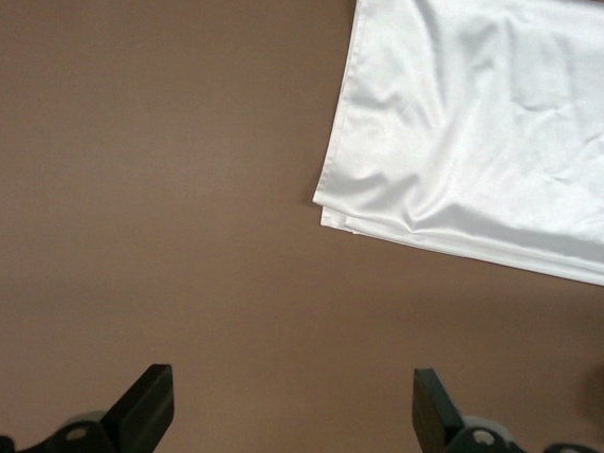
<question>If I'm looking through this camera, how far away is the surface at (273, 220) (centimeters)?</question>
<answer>Close to 56.7 centimetres.</answer>
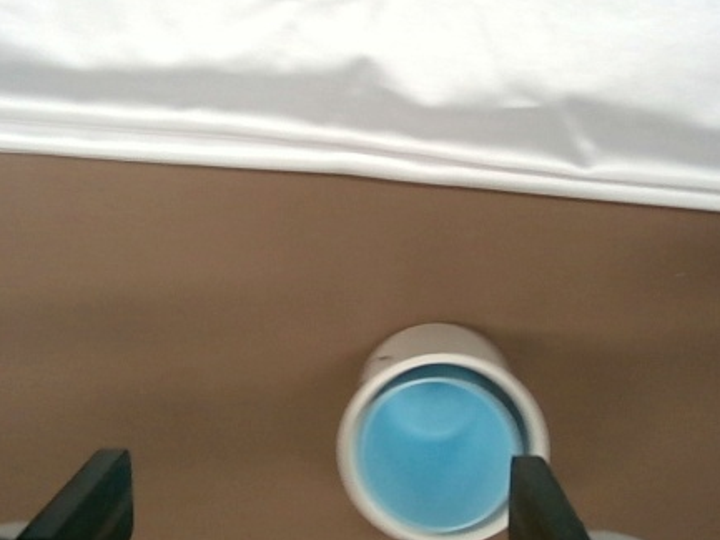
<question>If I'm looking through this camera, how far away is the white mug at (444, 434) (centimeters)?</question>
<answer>Close to 36.6 centimetres.</answer>
